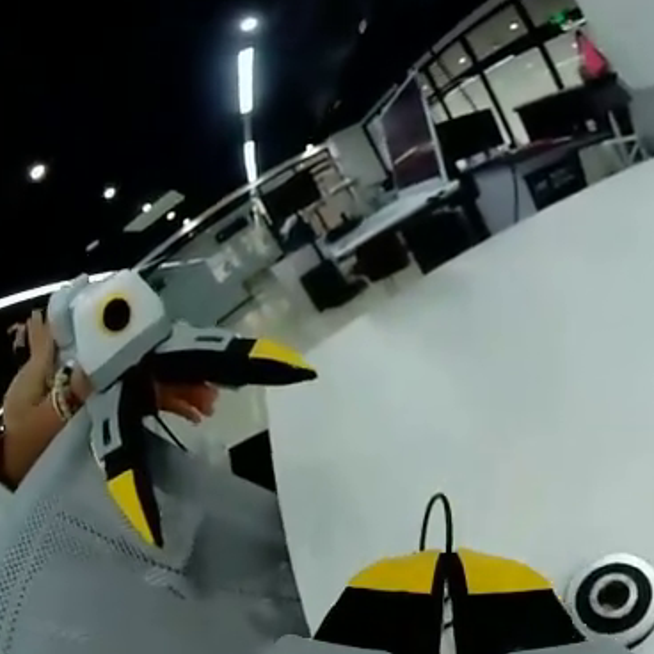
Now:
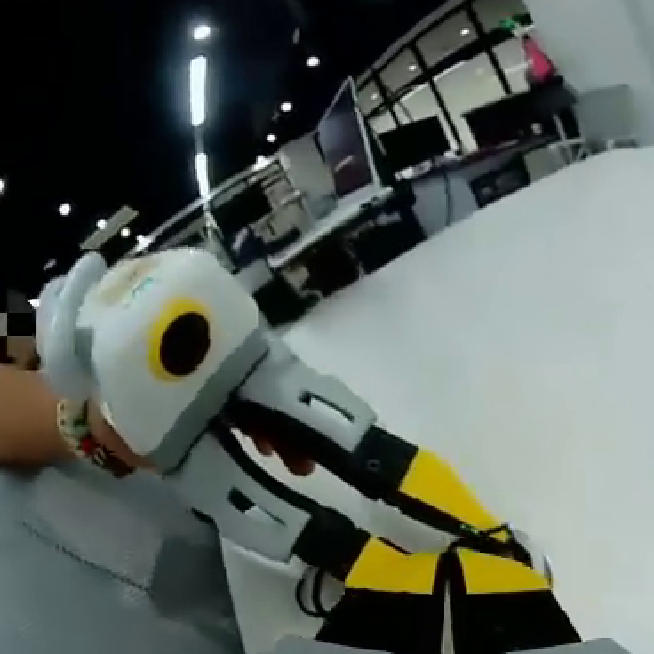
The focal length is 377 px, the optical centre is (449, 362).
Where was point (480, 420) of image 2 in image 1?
[561, 432]
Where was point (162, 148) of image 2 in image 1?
[210, 136]
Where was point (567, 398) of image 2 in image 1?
[650, 415]
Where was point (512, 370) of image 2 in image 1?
[592, 381]
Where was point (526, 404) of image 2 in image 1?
[608, 418]
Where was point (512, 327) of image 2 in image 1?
[588, 335]
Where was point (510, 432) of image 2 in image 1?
[593, 447]
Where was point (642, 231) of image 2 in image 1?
out of view
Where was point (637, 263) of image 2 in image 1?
out of view
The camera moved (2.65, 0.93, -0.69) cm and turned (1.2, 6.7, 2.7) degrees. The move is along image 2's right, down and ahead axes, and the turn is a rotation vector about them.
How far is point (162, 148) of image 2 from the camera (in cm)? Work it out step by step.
Same point in image 1: (210, 136)
Lens distortion: too large to triangulate
Estimated depth ~ 245.9 cm
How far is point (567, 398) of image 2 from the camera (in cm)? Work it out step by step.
Same point in image 1: (650, 415)
Lens distortion: too large to triangulate
Estimated depth ~ 22.8 cm
